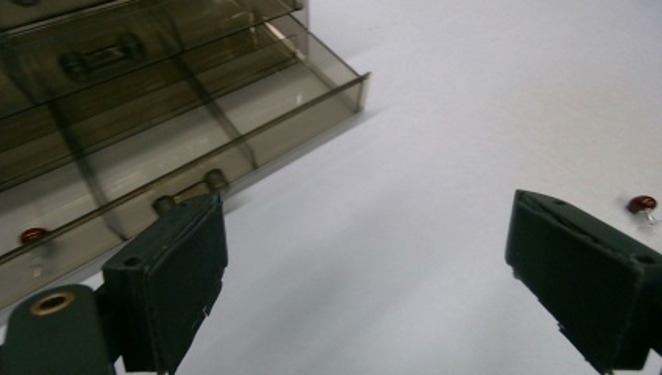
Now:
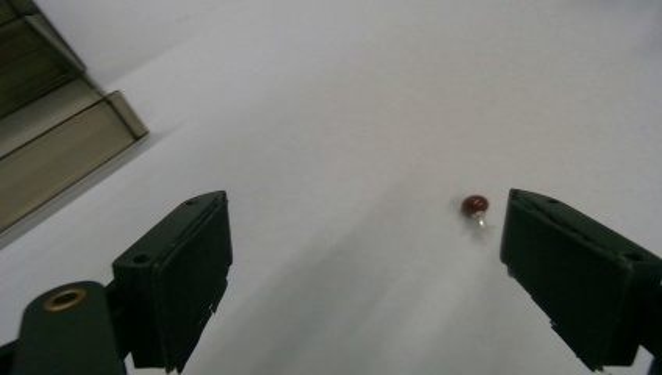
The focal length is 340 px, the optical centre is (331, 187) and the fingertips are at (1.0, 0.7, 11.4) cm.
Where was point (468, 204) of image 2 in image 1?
[637, 202]
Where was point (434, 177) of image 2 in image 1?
[600, 178]
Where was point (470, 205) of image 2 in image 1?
[639, 203]
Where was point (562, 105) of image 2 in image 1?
out of view
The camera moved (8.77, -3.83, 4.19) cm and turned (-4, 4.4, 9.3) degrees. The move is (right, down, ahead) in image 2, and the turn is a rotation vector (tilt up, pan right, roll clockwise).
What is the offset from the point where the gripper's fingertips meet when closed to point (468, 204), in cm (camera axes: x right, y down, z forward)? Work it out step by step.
Same point in image 1: (637, 202)
Lens distortion: small
Corrected for the turn = (637, 202) rotated by (4, -4.4, -9.3) degrees = (591, 133)
Parallax in x = 591 - 468 = 123 px
Pixels from centre = 591 - 331 = 260 px
Depth = (focal length × move right - pixels from centre × move ahead) / parallax = (340 × 8.77 - 260 × 4.19) / 123 = (2981.8 - 1089.4) / 123 = 1892.4 / 123 = 15.4 cm
Right of the camera = (x - centre x) × depth / focal length = (468 - 331) × 15.4 / 340 = 6.2 cm
Down from the camera = (y - centre y) × depth / focal length = (204 - 187) × 15.4 / 340 = 0.8 cm
Offset = (right, down, depth) - fingertips = (6.2, 0.8, 15.4) - (1.0, 0.7, 11.4) = (5.2, 0.1, 4.0) cm
Between the fingers? no
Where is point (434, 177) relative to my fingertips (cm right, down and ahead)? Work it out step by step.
Same point in image 1: (600, 178)
Lens distortion: small
Corrected for the turn = (600, 178) rotated by (4, -4.4, -9.3) degrees = (555, 116)
Parallax in x = 555 - 434 = 121 px
Pixels from centre = 555 - 331 = 224 px
Depth = (focal length × move right - pixels from centre × move ahead) / parallax = (340 × 8.77 - 224 × 4.19) / 121 = (2981.8 - 938.56) / 121 = 2043.24 / 121 = 16.9 cm
Right of the camera = (x - centre x) × depth / focal length = (434 - 331) × 16.9 / 340 = 5.1 cm
Down from the camera = (y - centre y) × depth / focal length = (177 - 187) × 16.9 / 340 = -0.5 cm
Offset = (right, down, depth) - fingertips = (5.1, -0.5, 16.9) - (1.0, 0.7, 11.4) = (4.1, -1.2, 5.5) cm
Between the fingers? no
